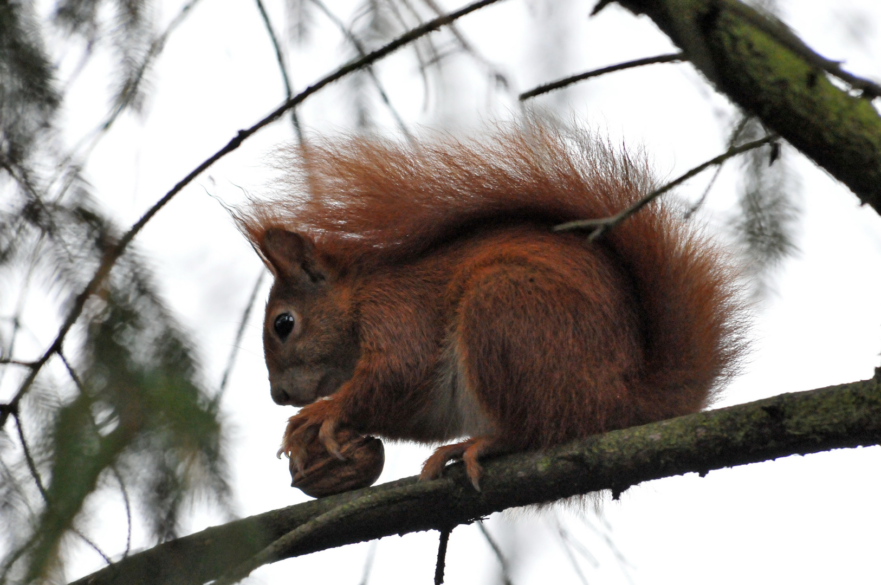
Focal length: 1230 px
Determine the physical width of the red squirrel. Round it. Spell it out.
Nineteen centimetres.
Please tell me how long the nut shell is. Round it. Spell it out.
Four centimetres.
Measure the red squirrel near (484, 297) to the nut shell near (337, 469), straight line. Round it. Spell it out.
Nine centimetres.
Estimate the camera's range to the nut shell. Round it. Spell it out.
Fifty centimetres.
